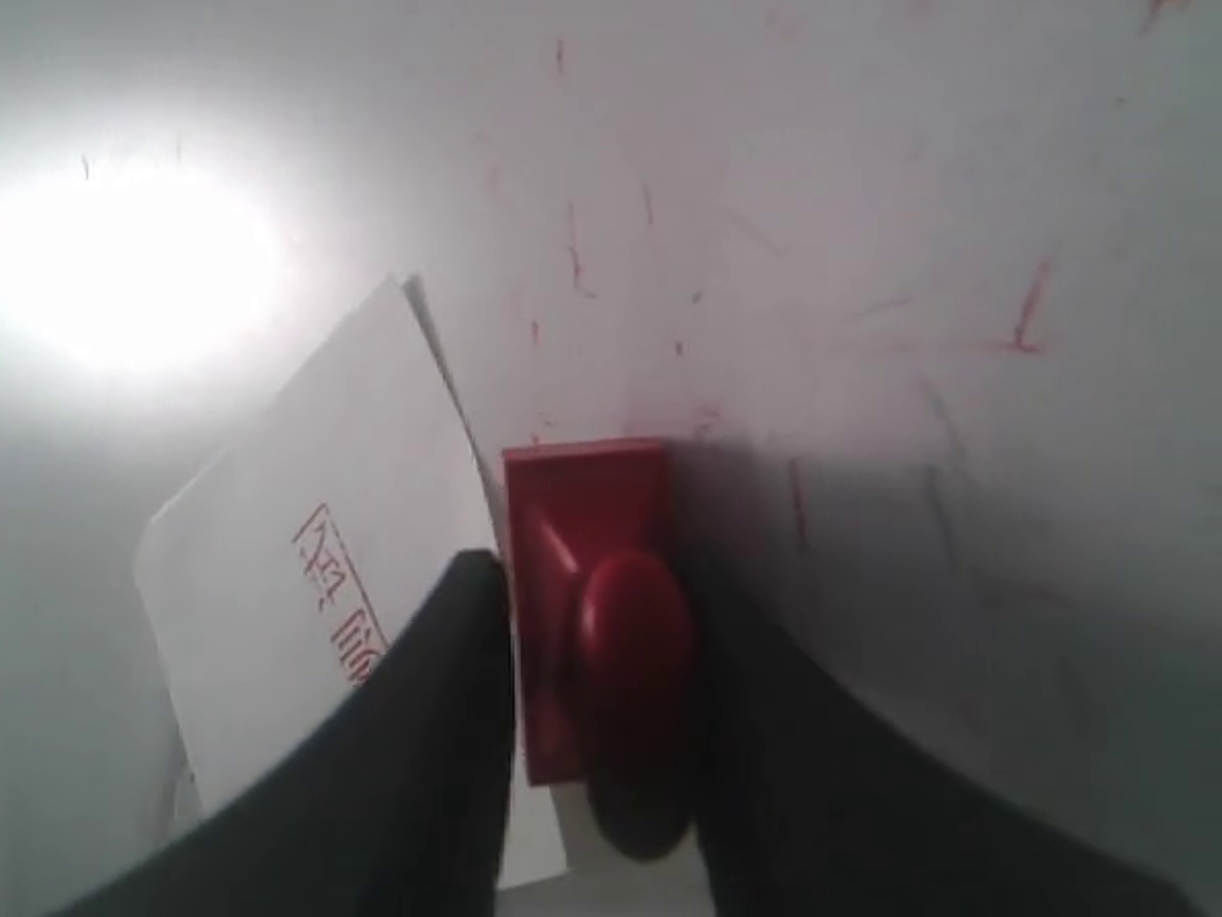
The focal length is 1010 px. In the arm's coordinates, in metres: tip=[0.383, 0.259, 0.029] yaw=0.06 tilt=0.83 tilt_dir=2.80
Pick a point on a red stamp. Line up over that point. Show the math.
Red stamp: at (597, 589)
Going straight down, the gripper lands at: (576, 663)
Gap right in the image ≈ 0.015 m
Gap up in the image ≈ 0.014 m
Image right, in the arm's axes = (cos(yaw), sin(yaw)) = (cos(0.06), sin(0.06)) = (0.998, 0.060)
Image up, in the arm's axes = (-sin(yaw), cos(yaw)) = (-0.060, 0.998)
Move = gap right × image right + gap up × image up = 0.015 × (0.998, 0.060) + 0.014 × (-0.060, 0.998) = (0.014, 0.015) m
Goal = tip + move = (0.383, 0.259) + (0.014, 0.015) = (0.397, 0.274) m
Distance to move = √(0.014² + 0.015²) = 0.021 m
Lined up already (within 0.02 m)? 0.021 ≥ 0.02, so no
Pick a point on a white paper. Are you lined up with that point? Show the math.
White paper: at (302, 528)
Going straight down, the gripper lands at: (576, 663)
Gap right in the image ≈ -0.090 m
Gap up in the image ≈ -0.001 m
Image right, in the arm's axes = (cos(yaw), sin(yaw)) = (cos(0.06), sin(0.06)) = (0.998, 0.060)
Image up, in the arm's axes = (-sin(yaw), cos(yaw)) = (-0.060, 0.998)
Move = gap right × image right + gap up × image up = -0.090 × (0.998, 0.060) + (-0.001) × (-0.060, 0.998) = (-0.090, -0.006) m
Goal = tip + move = (0.383, 0.259) + (-0.090, -0.006) = (0.293, 0.253) m
Distance to move = √((-0.090)² + (-0.006)²) = 0.090 m
Lined up (within 0.02 m)? 0.090 ≥ 0.02, so no
